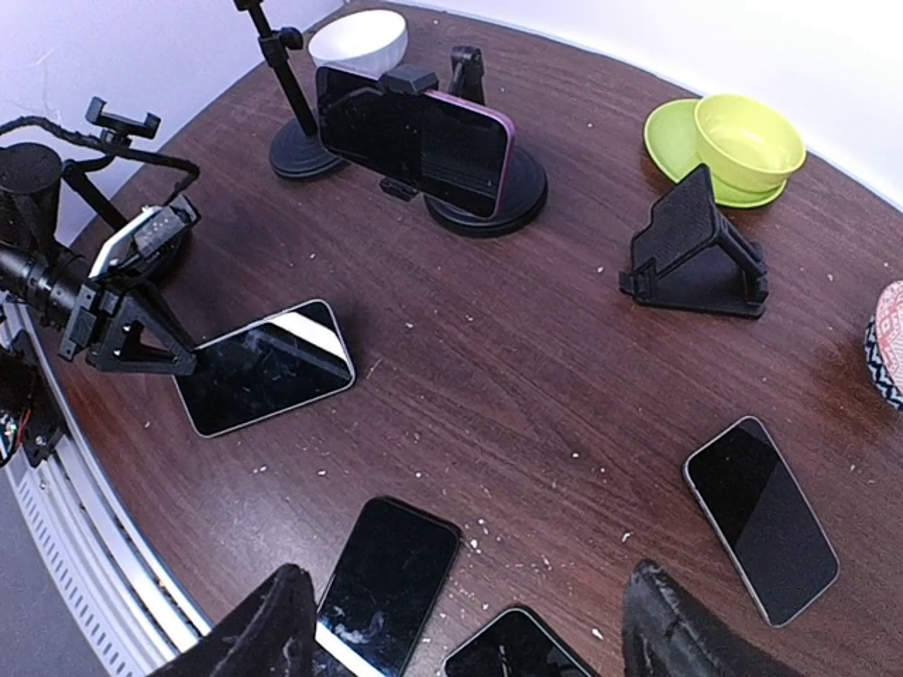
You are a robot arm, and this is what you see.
Input: The black wedge stand located at <675, 247> is the goal: which vertical direction on screen gets the purple-edged phone there?
Output: down
Input: Can you tell me if the purple-edged phone is right or left of the black wedge stand located at <675, 247> in this shot?
Output: left
